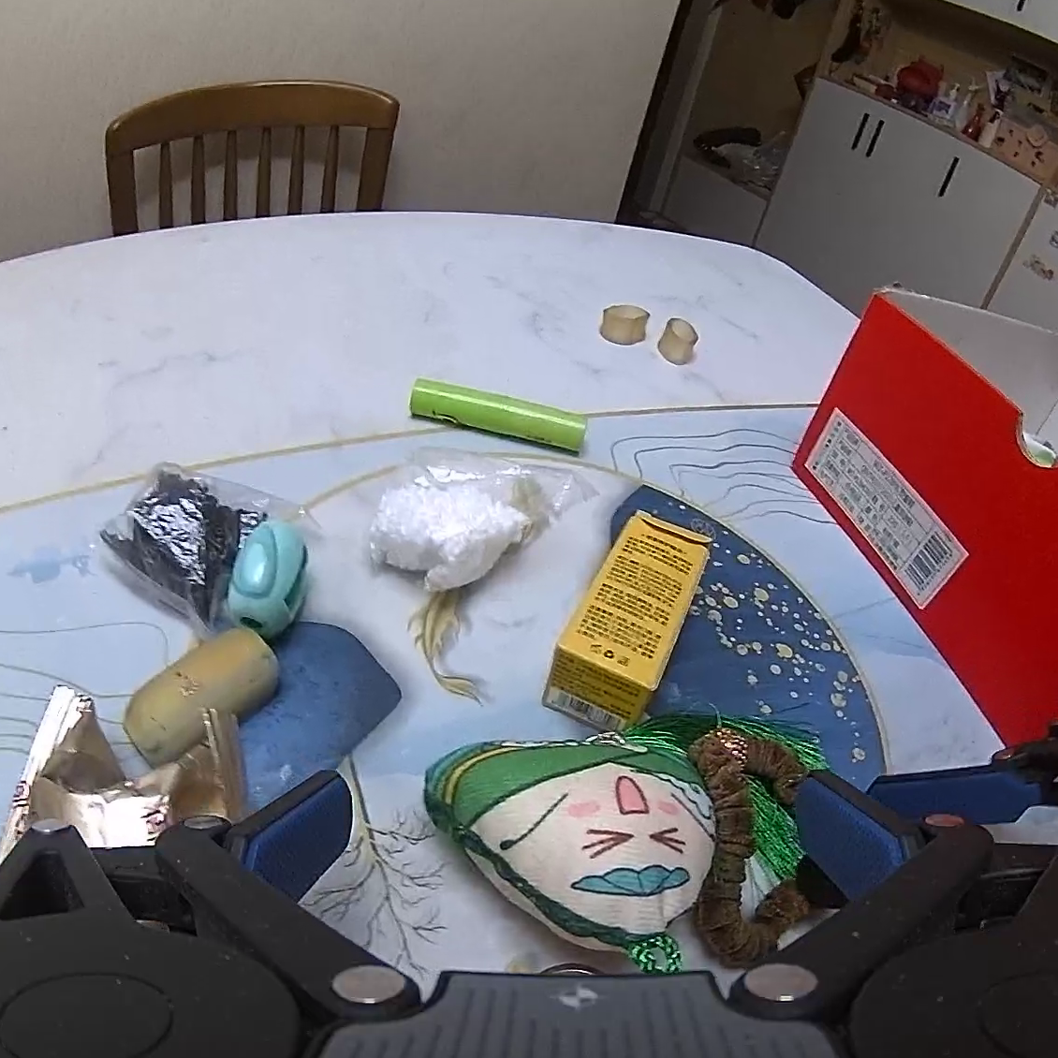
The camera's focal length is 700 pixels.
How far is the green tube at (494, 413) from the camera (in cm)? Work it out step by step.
Physical span ≈ 8.0 cm
Opposite edges: (411, 394), (583, 434)
Span in pixels = √((583 - 411)² + (434 - 394)²) = 177 px
Distance = focal length · physical span / span in pixels = 700 · 8.0 / 177 = 31.6 cm
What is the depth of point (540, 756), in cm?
16.8
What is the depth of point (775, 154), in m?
2.270
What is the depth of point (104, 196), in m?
0.773
